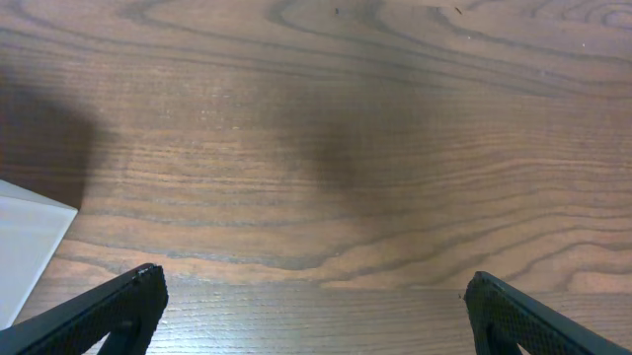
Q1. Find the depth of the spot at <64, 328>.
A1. Maybe 6 centimetres.

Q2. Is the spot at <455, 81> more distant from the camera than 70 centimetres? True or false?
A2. false

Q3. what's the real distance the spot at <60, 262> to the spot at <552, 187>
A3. The distance is about 43 centimetres.

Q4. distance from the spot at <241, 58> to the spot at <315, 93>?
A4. That's roughly 8 centimetres.

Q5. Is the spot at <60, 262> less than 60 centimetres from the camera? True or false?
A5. true

